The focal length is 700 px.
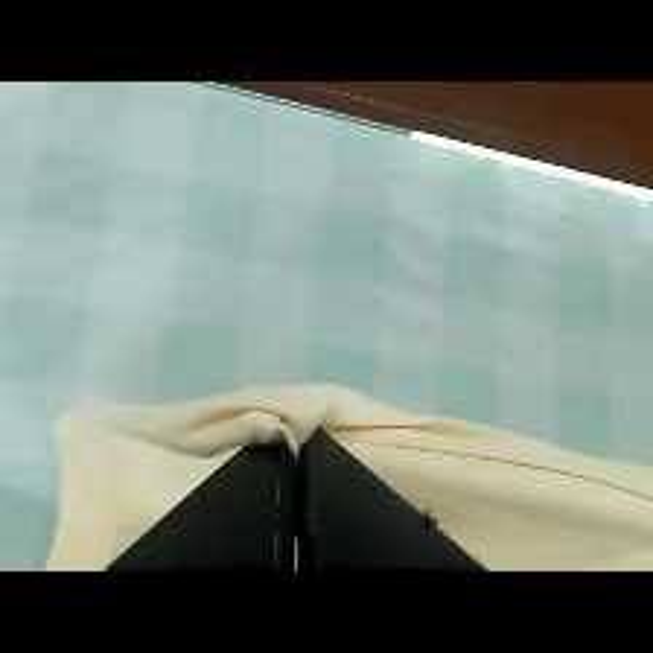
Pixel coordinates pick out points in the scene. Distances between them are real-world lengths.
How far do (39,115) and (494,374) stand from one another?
0.919 ft

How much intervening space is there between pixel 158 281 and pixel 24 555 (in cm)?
14.3

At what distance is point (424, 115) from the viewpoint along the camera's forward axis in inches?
16.26

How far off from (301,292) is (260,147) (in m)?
0.084

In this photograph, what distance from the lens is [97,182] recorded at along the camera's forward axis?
357mm

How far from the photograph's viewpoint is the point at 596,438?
404 millimetres

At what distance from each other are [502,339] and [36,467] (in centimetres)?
25.9

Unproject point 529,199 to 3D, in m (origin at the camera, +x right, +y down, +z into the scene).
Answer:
(0.135, -0.083, 0.422)

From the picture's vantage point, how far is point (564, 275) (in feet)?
1.390

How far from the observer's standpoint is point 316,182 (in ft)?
1.275

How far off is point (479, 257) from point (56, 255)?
0.763ft

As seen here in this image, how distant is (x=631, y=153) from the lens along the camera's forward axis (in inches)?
17.56

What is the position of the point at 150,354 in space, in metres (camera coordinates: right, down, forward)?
(-0.077, 0.008, 0.351)

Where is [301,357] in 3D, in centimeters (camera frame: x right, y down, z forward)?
(-0.1, 1.0, 37.1)

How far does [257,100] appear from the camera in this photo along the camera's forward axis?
38.8cm

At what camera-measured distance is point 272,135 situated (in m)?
0.387

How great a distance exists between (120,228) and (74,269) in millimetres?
31

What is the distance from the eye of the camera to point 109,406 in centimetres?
33.8

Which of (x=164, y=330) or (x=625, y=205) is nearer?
(x=164, y=330)
